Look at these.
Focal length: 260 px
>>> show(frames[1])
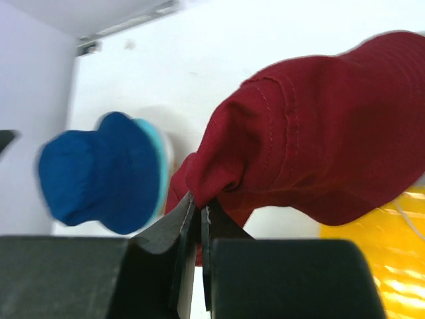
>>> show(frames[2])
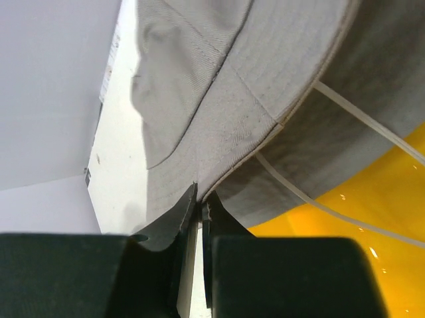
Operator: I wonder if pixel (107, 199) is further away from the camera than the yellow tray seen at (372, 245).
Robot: yes
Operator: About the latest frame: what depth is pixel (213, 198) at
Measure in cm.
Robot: about 11.8 cm
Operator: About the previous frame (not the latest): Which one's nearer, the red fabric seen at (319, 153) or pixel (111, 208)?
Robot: the red fabric seen at (319, 153)
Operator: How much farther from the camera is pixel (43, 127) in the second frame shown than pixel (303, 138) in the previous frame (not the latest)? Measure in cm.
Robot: 56.7 cm
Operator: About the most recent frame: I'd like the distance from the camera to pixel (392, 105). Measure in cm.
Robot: about 13.8 cm
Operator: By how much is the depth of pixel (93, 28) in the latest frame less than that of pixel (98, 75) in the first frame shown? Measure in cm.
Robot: 31.1 cm
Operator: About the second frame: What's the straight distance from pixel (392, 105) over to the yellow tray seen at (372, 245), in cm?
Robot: about 10.0 cm
